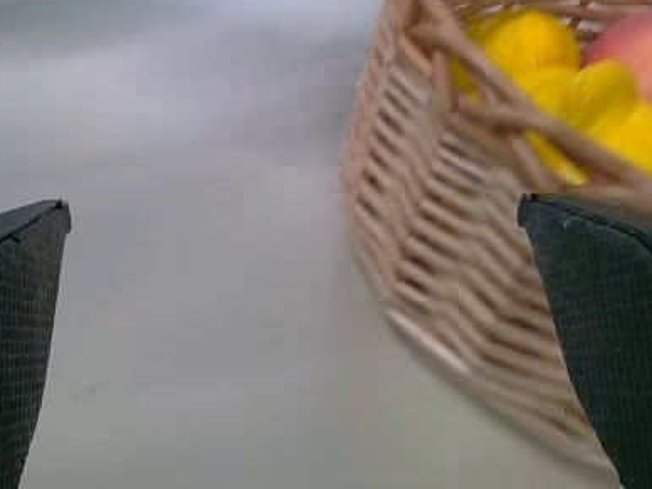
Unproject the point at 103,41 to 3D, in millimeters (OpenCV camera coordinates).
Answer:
(-110, -100, 310)

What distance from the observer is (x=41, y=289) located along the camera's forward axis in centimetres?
8.5

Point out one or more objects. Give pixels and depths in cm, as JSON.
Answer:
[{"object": "basket", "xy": [498, 279], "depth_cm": 17.6}]

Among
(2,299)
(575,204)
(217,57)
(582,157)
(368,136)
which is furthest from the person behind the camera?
(217,57)

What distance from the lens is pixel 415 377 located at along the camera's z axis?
213 millimetres

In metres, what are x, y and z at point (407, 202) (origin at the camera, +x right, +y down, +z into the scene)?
(0.023, -0.012, 0.193)

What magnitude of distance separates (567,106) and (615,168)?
0.094 meters

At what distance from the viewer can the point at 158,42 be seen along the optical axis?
31.4 centimetres

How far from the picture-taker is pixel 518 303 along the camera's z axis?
6.88 inches

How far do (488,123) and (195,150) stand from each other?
139 millimetres

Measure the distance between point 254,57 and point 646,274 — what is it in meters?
0.261

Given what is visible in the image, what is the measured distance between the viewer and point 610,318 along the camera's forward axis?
8.6cm

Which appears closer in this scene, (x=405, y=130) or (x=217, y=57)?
(x=405, y=130)

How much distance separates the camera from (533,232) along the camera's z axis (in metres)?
0.107

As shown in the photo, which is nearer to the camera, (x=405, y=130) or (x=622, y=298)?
(x=622, y=298)

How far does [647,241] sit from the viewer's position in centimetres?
8.1

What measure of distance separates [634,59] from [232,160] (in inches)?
6.12

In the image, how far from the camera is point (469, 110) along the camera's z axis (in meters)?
0.158
